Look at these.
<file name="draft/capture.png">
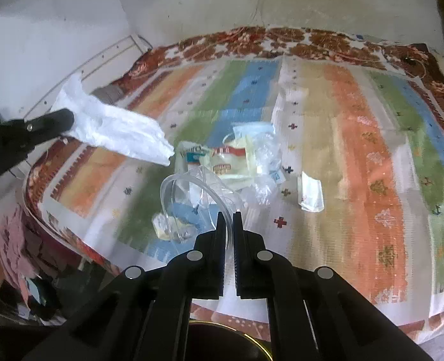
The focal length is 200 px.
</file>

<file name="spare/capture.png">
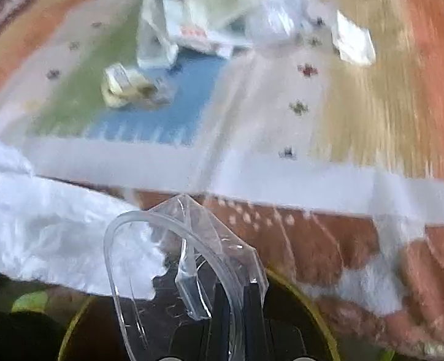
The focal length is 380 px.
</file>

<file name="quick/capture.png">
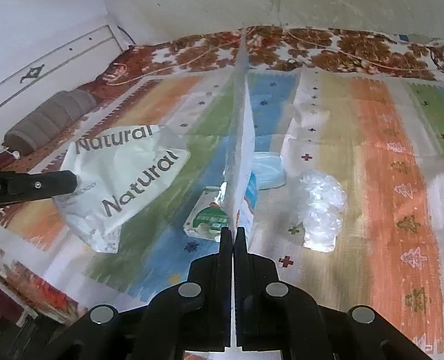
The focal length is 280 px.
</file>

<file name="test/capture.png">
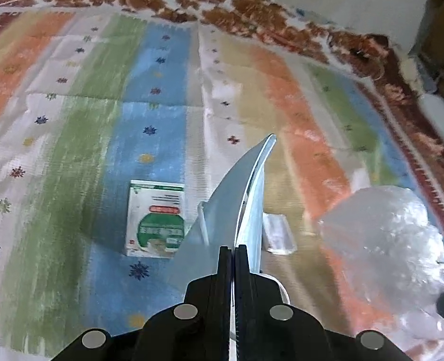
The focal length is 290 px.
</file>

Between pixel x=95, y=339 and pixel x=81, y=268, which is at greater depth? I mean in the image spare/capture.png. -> Pixel x=95, y=339
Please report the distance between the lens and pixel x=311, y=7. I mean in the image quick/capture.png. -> 1.007 m
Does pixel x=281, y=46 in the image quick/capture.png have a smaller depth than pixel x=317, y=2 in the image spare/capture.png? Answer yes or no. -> No
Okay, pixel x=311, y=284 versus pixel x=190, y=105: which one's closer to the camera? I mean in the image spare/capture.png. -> Pixel x=311, y=284
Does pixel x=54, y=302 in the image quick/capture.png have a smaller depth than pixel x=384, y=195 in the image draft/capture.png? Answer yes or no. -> No
